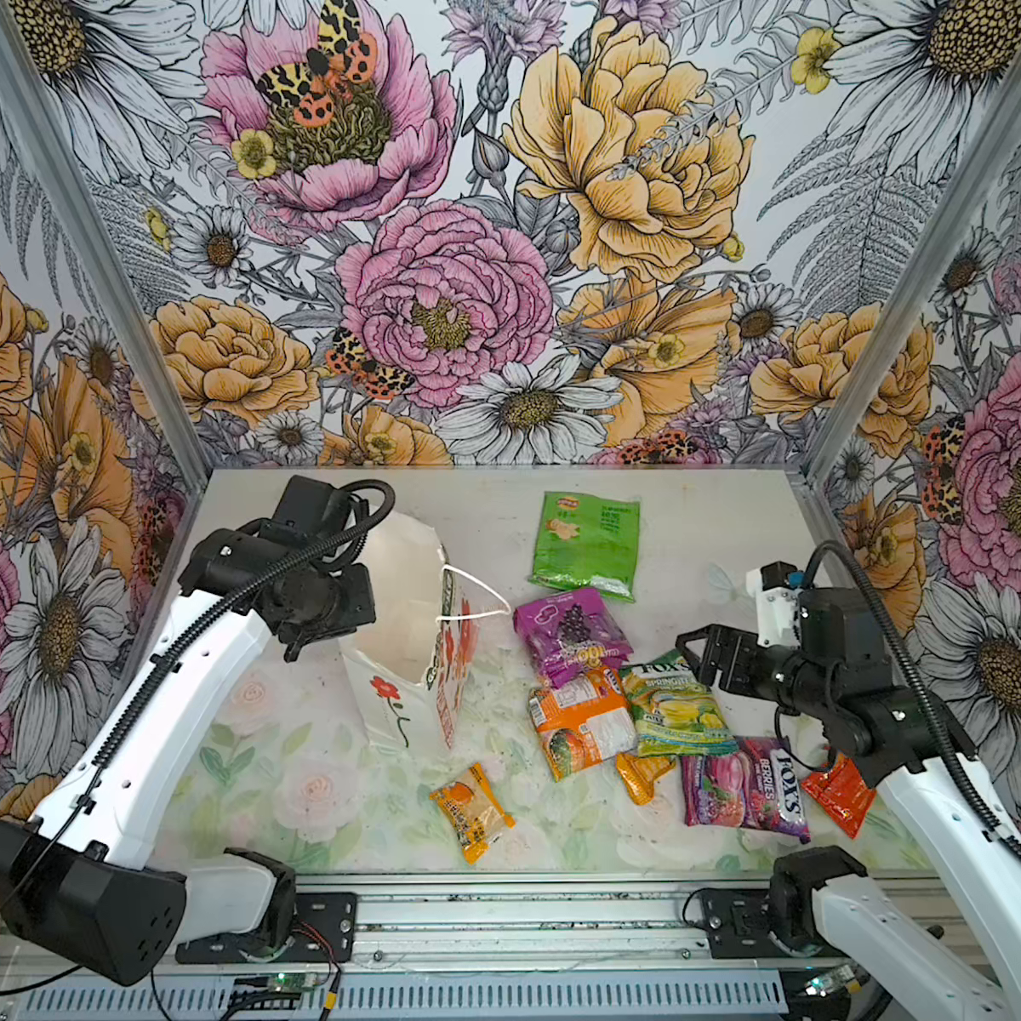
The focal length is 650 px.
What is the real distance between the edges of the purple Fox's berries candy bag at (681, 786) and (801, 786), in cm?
15.3
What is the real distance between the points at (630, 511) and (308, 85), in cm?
78.8
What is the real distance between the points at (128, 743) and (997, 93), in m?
1.162
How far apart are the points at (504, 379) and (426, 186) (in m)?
0.333
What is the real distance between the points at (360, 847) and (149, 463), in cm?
70.3
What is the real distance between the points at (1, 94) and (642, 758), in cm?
112.3
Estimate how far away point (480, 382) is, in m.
1.114
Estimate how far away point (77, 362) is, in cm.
89.2
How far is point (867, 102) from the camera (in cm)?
81.2
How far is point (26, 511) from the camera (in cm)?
79.7
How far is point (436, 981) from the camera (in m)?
0.723
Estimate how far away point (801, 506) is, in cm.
120.8
